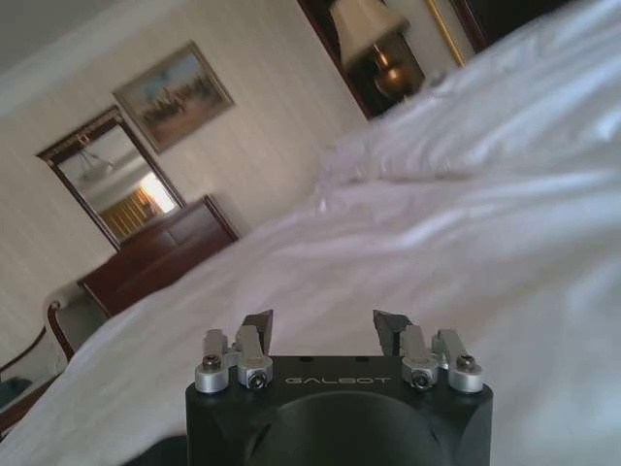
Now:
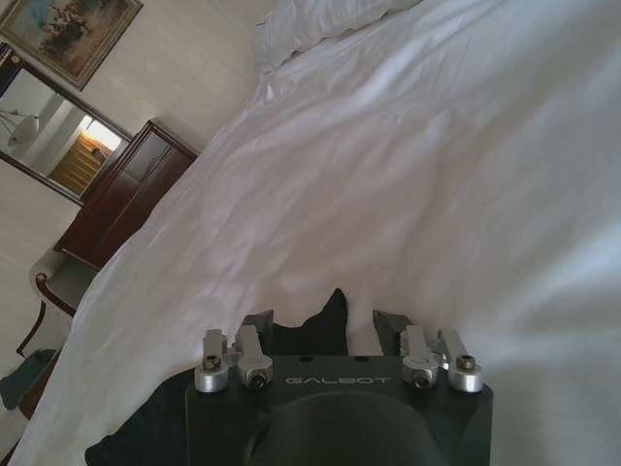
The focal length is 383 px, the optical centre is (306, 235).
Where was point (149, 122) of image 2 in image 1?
[206, 196]
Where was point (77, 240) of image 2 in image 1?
[100, 280]
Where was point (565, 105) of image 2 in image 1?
[552, 303]
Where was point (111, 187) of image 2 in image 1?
[150, 242]
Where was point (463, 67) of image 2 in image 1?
[489, 245]
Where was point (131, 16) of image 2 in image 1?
[222, 109]
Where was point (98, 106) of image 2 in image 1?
[167, 170]
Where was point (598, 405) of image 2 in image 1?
out of view
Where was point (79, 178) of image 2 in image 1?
[123, 224]
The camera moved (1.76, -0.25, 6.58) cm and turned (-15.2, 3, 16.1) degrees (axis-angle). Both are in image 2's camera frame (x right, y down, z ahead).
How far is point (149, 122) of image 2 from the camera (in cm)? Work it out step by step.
Match in image 1: (206, 196)
Lens distortion: small
With the camera's turn undone = (206, 196) rotated by (15.2, -3, -16.1) degrees = (156, 123)
Disparity in x = 156 − 149 = 7 px, too small to triangulate
Depth ≈ 259.4 cm
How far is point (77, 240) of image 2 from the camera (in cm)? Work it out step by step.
Match in image 1: (100, 280)
Lens distortion: small
With the camera's turn undone = (100, 280) rotated by (15.2, -3, -16.1) degrees = (84, 238)
Disparity in x = 84 − 77 = 7 px, too small to triangulate
Depth ≈ 268.8 cm
